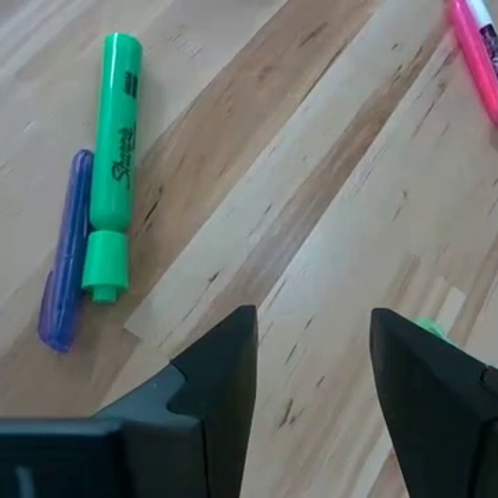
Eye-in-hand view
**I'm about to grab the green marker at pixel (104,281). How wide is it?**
0.6 inches

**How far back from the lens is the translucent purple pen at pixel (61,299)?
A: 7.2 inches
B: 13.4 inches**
A

